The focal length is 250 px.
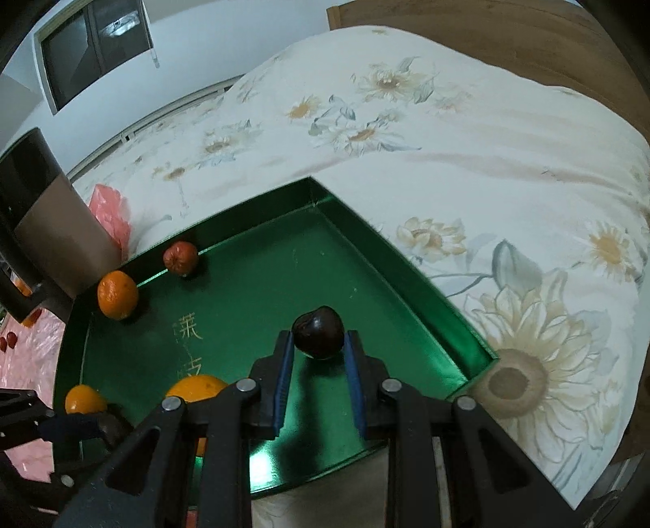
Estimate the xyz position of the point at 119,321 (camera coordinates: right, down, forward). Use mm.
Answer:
(-191, 47, 181)

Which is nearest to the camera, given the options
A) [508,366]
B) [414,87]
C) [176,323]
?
[508,366]

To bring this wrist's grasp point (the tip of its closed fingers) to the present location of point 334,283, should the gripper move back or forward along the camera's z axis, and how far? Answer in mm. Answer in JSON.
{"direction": "forward", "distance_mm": 46}

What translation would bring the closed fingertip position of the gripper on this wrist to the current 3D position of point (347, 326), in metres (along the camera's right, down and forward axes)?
(0.017, -0.003, 0.022)

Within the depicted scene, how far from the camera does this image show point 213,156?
38.0 centimetres

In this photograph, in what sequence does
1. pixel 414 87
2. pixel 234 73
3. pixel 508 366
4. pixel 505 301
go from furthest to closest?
pixel 234 73 → pixel 414 87 → pixel 505 301 → pixel 508 366

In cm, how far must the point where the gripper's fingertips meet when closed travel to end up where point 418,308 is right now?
6.2

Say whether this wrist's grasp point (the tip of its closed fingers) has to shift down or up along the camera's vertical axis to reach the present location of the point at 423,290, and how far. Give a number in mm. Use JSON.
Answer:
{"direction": "up", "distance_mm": 27}

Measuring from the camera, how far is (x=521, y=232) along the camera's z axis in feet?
0.510

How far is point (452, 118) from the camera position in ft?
0.971

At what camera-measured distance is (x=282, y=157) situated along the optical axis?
312mm

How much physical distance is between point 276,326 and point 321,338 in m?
0.052

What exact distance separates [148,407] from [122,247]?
0.795 feet

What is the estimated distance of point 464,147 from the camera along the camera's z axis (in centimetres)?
25.1

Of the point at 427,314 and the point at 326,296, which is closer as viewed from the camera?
the point at 427,314

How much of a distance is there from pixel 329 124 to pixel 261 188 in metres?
0.202

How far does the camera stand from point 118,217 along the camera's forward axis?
0.955 ft

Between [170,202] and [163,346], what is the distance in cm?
22.5

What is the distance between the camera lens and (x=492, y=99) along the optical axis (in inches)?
10.61

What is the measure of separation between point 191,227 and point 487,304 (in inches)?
9.73

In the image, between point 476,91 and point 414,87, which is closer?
point 476,91

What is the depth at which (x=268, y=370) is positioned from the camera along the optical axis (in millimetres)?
88

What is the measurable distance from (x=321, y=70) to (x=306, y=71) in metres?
0.051

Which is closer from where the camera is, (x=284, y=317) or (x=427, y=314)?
(x=427, y=314)

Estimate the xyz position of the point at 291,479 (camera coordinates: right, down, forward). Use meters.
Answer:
(-0.014, 0.104, 0.093)

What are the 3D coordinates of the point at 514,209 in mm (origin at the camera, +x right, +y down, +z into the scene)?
(180, -58, 173)

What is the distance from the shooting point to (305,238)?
21.3cm
